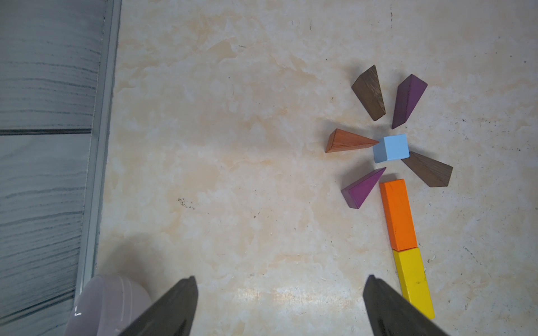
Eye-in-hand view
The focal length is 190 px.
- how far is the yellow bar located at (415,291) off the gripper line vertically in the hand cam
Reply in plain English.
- In the tool frame, the up-or-down offset from the tool line to the yellow bar located at (415,291) is 15.1 cm down.
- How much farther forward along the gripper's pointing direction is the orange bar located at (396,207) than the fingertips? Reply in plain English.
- The gripper's remaining advance to be level with the orange bar located at (396,207) is 14.9 cm.
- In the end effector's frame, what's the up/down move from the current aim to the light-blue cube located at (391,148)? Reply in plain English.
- In the tool frame, the up-or-down offset from the tool line to the light-blue cube located at (391,148) is 1.0 cm up.
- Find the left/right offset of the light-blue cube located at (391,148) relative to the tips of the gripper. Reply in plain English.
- To be in line with the light-blue cube located at (391,148), the fingertips should slide 14.9 cm right.
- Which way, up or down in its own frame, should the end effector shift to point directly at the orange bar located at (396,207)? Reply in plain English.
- In the gripper's frame, the vertical direction toward the orange bar located at (396,207) is down.
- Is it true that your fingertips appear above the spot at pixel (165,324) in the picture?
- Yep.
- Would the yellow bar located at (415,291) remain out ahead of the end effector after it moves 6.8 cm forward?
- yep
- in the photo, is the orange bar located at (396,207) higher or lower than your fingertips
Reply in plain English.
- The orange bar located at (396,207) is higher in the photo.
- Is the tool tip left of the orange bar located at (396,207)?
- yep
